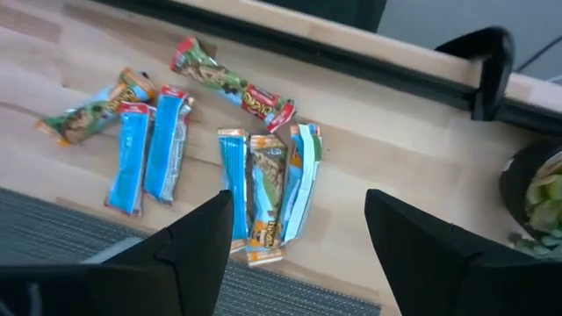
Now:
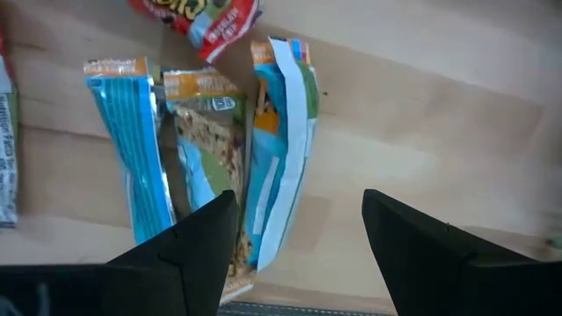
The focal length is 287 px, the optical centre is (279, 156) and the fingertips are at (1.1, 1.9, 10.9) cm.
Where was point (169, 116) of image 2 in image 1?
[251, 155]
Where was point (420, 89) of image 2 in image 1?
[382, 151]
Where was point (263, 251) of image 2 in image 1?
[288, 232]
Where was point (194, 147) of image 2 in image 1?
[260, 171]
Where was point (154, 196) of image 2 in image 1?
[239, 195]
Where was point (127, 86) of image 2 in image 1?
[235, 140]
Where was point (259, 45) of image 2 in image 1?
[294, 126]
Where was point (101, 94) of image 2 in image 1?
[224, 143]
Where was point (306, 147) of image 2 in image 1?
[313, 175]
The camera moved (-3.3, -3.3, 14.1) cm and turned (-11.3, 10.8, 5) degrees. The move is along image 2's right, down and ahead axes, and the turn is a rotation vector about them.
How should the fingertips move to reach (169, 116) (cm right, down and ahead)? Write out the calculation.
Match in image 1: (251, 155)
Lens distortion: small
With the camera's turn undone = (251, 155) rotated by (11.3, -10.8, -5) degrees = (191, 101)
Parallax in x = 191 - 169 = 22 px
Pixels from centre = 191 - 279 = -88 px
Depth = (focal length * move right - pixels from centre * move ahead) / parallax = (287 * (-3.3) - (-88) * 14.1) / 22 = (-947.1 - (-1240.8)) / 22 = 293.7 / 22 = 13.3 cm
Right of the camera = (x - centre x) * depth / focal length = (169 - 279) * 13.3 / 287 = -5.1 cm
Down from the camera = (y - centre y) * depth / focal length = (116 - 156) * 13.3 / 287 = -1.9 cm
Offset = (right, down, depth) - fingertips = (-5.1, -1.9, 13.3) - (1.1, 1.9, 10.9) = (-6.2, -3.8, 2.4) cm
If I closed now, would that point be between the fingertips? no
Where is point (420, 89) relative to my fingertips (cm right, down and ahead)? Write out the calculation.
Match in image 1: (382, 151)
Lens distortion: small
With the camera's turn undone = (382, 151) rotated by (11.3, -10.8, -5) degrees = (323, 88)
Parallax in x = 323 - 420 = -97 px
Pixels from centre = 323 - 279 = 44 px
Depth = (focal length * move right - pixels from centre * move ahead) / parallax = (287 * (-3.3) - 44 * 14.1) / (-97) = (-947.1 - 620.4) / (-97) = -1567.5 / (-97) = 16.2 cm
Right of the camera = (x - centre x) * depth / focal length = (420 - 279) * 16.2 / 287 = 8.0 cm
Down from the camera = (y - centre y) * depth / focal length = (89 - 156) * 16.2 / 287 = -3.8 cm
Offset = (right, down, depth) - fingertips = (8.0, -3.8, 16.2) - (1.1, 1.9, 10.9) = (6.9, -5.7, 5.3) cm
If I closed now, would that point be between the fingertips? no
